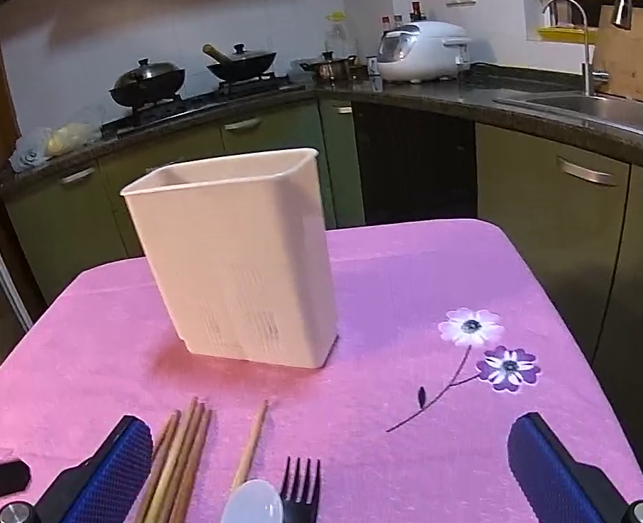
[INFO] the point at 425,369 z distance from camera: 32 cm
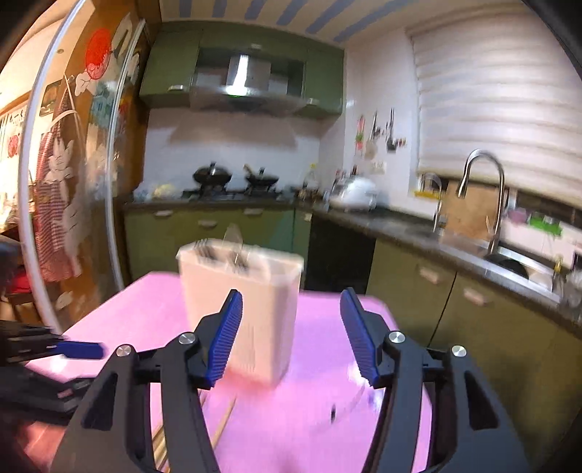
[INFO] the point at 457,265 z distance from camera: 54 cm
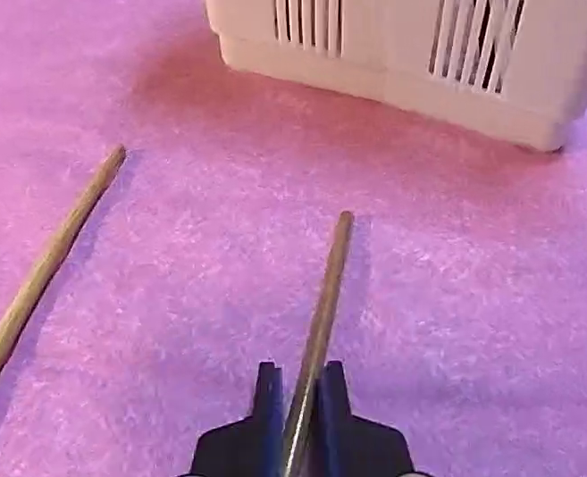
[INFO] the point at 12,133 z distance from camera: 19 cm
